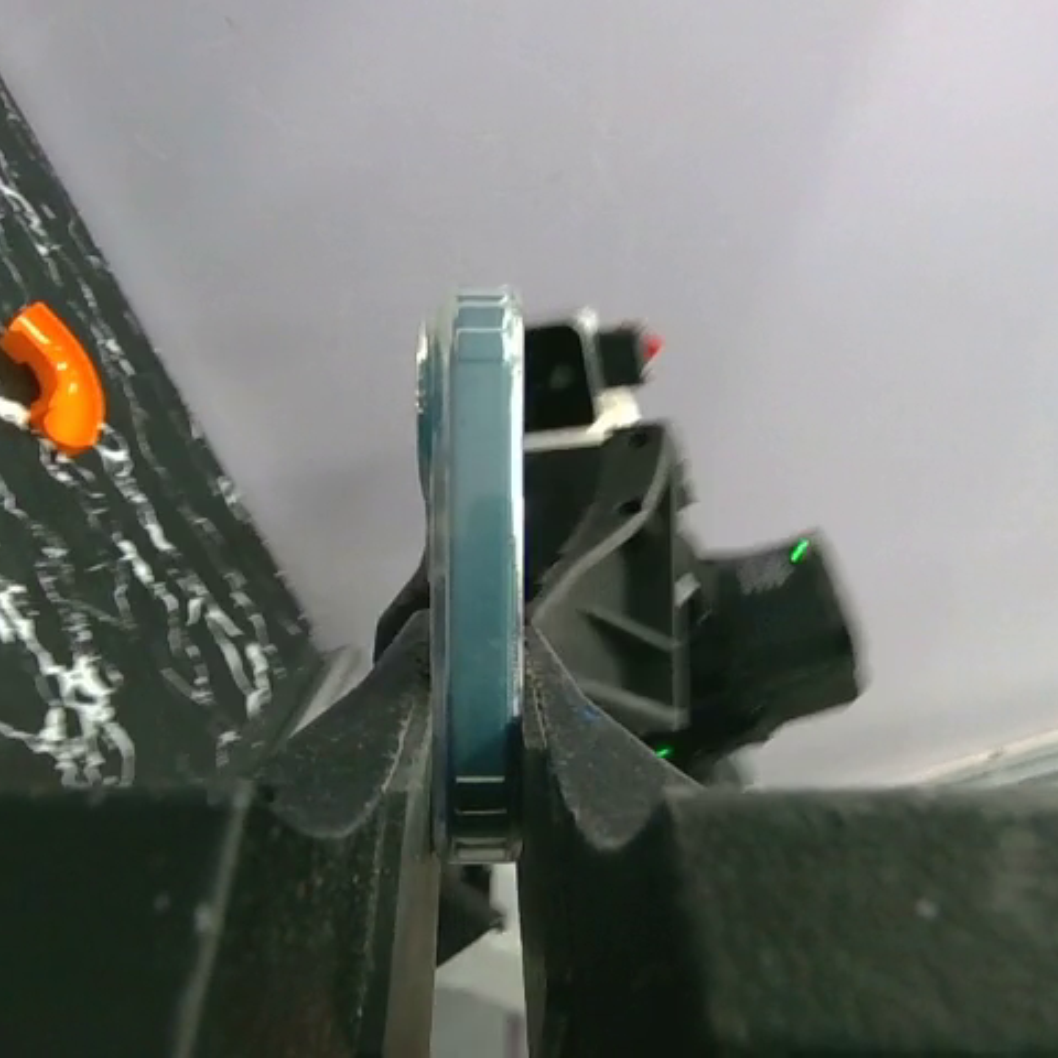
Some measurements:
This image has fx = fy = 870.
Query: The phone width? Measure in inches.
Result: 0.4 inches
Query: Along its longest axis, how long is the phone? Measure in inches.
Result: 2.8 inches
